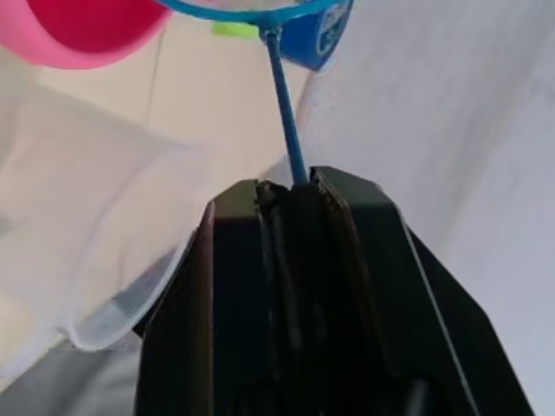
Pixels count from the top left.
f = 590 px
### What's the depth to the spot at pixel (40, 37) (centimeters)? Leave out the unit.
15.3

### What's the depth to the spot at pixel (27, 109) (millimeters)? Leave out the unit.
250

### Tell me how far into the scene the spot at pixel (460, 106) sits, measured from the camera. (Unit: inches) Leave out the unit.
31.0

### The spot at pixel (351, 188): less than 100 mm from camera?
Yep.

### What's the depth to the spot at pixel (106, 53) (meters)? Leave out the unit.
0.183

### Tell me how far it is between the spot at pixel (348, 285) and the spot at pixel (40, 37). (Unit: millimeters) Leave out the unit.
125

